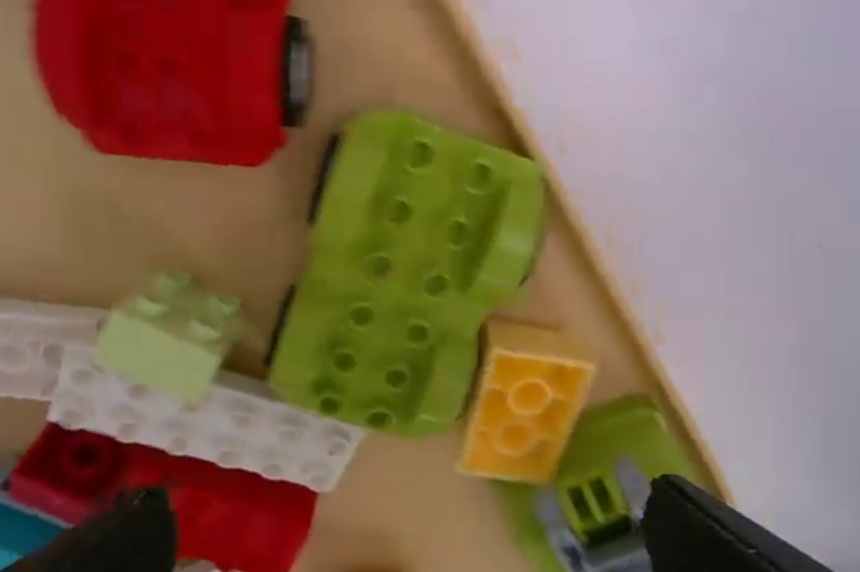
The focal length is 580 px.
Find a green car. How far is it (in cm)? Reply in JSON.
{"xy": [396, 280], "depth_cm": 16.0}
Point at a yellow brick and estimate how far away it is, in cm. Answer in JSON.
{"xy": [525, 403], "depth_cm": 17.9}
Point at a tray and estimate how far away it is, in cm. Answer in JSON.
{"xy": [441, 529], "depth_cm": 23.3}
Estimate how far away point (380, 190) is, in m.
0.15
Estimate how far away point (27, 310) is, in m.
0.18
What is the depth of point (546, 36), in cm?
15.7
